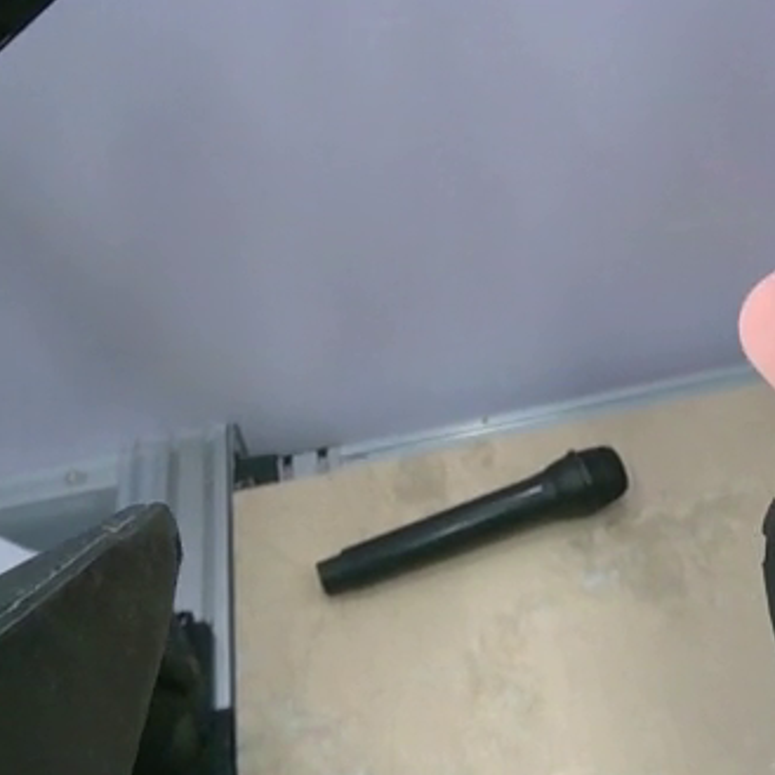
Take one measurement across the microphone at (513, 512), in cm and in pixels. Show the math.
Actual size ~ 23.3 cm
Edges: (325, 593), (623, 465)
Apparent size = sqrt((623 - 325)**2 + (593 - 465)**2) = 324 px
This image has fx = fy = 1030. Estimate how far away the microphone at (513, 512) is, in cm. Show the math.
Distance = focal length * actual size / apparent size = 1030 * 23.3 / 324 = 74.1 cm
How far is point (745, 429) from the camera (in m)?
0.810
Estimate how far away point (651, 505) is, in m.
0.766
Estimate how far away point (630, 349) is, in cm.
88.0
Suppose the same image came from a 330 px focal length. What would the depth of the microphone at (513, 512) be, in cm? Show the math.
Distance = focal length * actual size / apparent size = 330 * 23.3 / 324 = 23.7 cm
